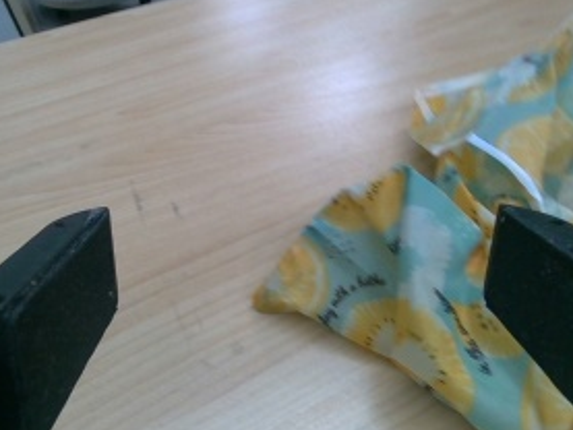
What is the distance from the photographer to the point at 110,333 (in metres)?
0.221

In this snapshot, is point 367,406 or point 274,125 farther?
point 274,125

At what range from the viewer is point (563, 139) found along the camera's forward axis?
242 millimetres

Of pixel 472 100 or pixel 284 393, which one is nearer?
pixel 284 393

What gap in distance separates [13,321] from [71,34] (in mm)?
458

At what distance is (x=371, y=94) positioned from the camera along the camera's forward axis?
1.156 ft

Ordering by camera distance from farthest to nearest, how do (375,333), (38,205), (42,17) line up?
(42,17) > (38,205) > (375,333)

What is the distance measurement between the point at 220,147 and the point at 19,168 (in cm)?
14.3

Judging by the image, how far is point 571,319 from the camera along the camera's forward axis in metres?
0.077

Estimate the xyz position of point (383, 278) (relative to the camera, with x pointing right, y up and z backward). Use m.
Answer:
(0.044, -0.028, -0.208)

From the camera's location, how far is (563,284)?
0.259ft

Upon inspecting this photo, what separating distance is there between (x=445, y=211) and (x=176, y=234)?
0.150 meters

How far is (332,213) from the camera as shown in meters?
0.215

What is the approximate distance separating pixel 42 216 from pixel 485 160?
25.6 centimetres

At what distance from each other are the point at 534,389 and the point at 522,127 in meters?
0.129

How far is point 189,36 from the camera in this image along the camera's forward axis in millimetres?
422

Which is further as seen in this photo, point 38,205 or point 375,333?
point 38,205

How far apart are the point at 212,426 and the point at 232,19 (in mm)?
379

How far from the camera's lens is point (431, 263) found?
7.17 inches

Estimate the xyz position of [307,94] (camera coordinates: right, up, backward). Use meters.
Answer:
(0.016, 0.096, -0.354)

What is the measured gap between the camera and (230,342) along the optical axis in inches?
8.59

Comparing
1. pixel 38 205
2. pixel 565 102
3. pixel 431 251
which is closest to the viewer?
pixel 431 251

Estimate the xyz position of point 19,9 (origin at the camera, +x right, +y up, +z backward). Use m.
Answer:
(-0.735, 0.568, -1.166)
